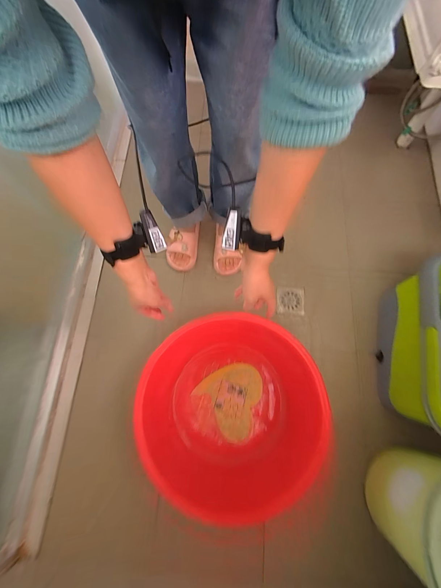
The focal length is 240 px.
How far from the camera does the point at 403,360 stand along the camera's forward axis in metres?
0.677

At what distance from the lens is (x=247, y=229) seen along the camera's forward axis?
1.292ft

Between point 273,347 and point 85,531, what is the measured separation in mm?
705

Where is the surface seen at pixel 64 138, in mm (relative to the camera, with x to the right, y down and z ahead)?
(-157, -157, 246)

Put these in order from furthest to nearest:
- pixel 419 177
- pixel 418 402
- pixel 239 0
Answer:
pixel 419 177, pixel 418 402, pixel 239 0

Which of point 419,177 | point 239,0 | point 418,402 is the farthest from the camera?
point 419,177

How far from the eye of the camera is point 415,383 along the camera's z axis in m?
0.621

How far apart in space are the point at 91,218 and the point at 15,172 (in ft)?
2.005

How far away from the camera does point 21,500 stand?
2.133 feet

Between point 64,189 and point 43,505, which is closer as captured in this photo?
point 64,189

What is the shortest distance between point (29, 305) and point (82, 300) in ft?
0.464

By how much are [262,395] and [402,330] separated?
446mm

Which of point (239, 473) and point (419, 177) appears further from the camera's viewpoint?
point (419, 177)

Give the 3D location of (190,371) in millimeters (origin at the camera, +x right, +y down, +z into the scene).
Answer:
(-94, 248, 779)

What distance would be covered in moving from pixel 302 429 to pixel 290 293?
420 mm

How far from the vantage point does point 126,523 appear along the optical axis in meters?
0.664

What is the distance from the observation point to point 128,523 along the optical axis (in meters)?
0.666

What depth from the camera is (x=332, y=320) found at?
32.81 inches

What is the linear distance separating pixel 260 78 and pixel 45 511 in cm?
112.4

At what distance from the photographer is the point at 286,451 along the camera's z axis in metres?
0.663

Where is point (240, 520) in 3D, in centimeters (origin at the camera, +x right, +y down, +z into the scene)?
(4.8, 53.8, 58.0)

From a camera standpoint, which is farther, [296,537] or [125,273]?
[296,537]

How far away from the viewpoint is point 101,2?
0.323 meters
